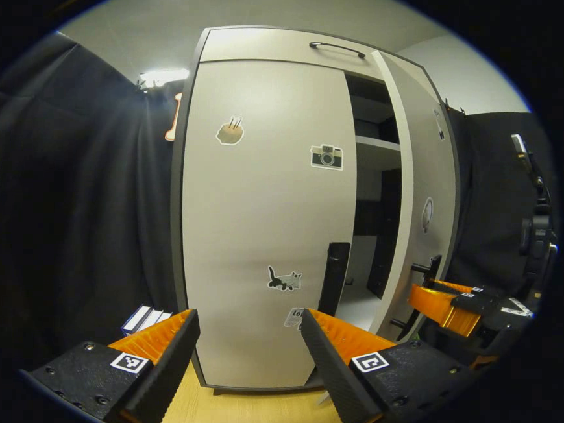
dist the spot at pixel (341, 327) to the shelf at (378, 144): 13.8 in.
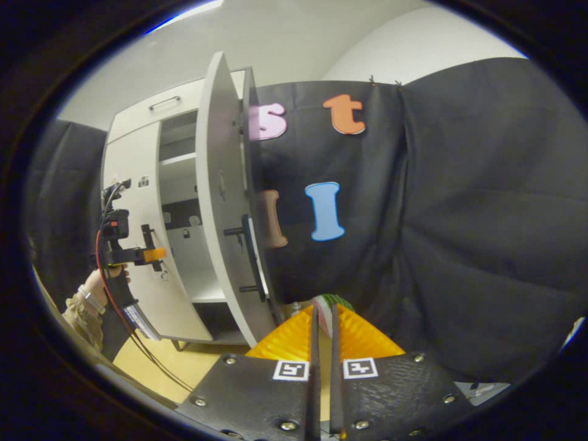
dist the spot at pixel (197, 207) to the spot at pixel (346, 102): 26.5 in.
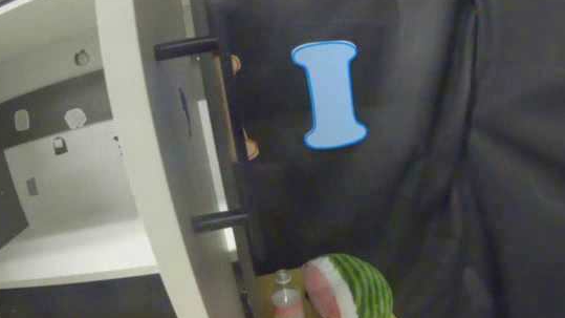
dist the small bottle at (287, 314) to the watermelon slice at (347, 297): 3.9 in.
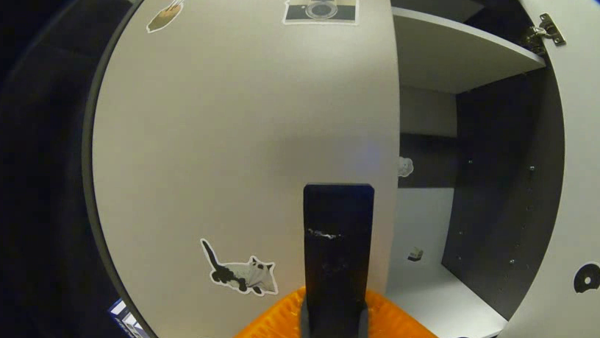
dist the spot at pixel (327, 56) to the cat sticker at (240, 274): 6.6 in.
